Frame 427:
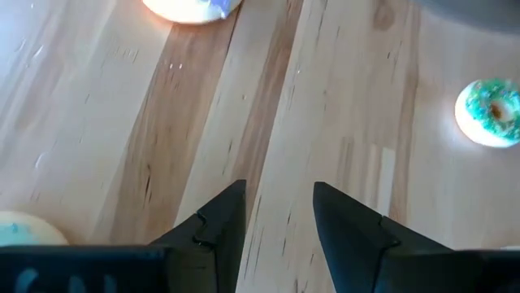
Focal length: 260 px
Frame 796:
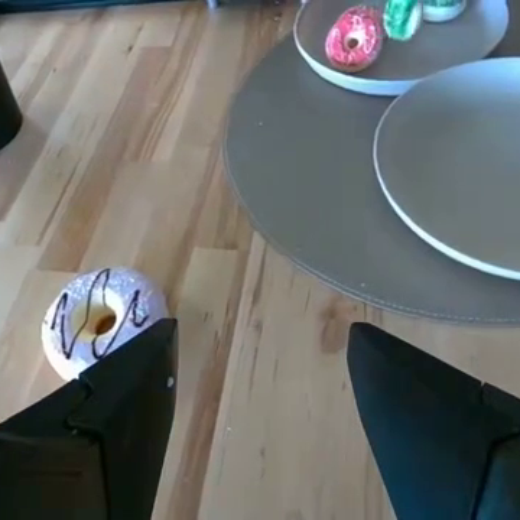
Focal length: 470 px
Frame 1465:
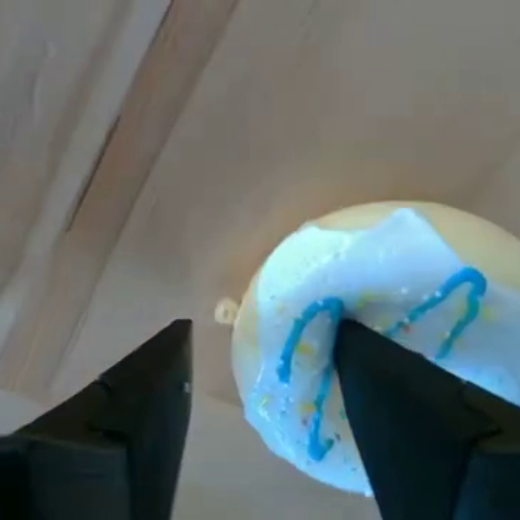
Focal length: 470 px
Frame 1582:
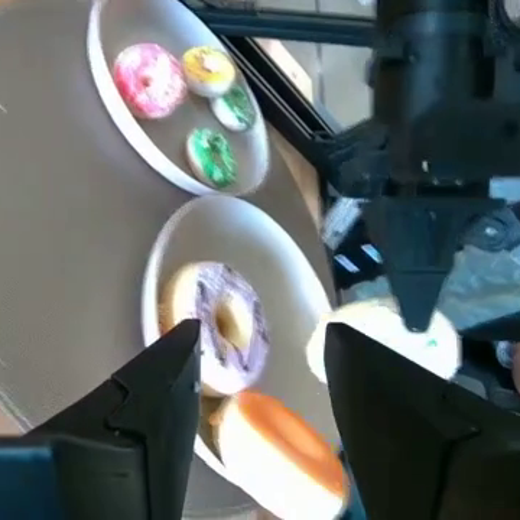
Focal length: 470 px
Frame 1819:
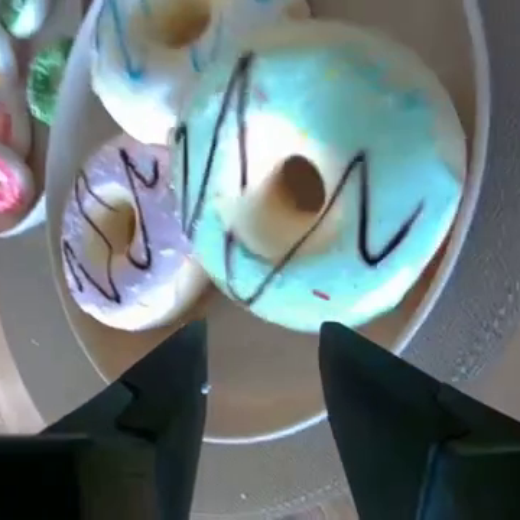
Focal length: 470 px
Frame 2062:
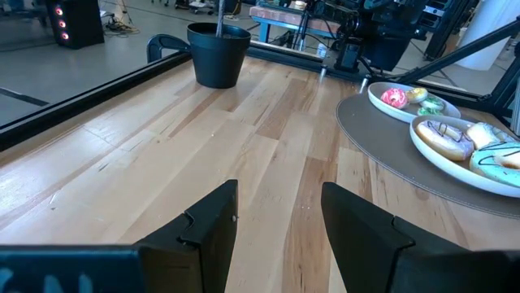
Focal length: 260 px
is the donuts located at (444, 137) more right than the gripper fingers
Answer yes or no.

Yes

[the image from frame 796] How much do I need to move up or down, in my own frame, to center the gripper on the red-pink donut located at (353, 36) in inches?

Up by 4.2 inches

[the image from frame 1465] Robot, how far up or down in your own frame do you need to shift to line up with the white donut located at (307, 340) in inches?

Up by 0.2 inches

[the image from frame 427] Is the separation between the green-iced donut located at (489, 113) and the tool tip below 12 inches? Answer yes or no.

Yes

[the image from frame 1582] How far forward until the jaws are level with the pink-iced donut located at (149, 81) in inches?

Approximately 10.8 inches

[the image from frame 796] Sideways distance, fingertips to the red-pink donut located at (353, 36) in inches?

Right by 4.1 inches

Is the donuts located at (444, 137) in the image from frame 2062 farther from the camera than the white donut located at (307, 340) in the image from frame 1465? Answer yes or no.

Yes

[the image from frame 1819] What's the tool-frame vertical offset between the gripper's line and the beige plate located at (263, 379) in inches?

Down by 2.0 inches

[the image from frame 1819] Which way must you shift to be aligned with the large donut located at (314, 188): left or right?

Right

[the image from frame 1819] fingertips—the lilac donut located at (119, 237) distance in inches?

Approximately 4.2 inches

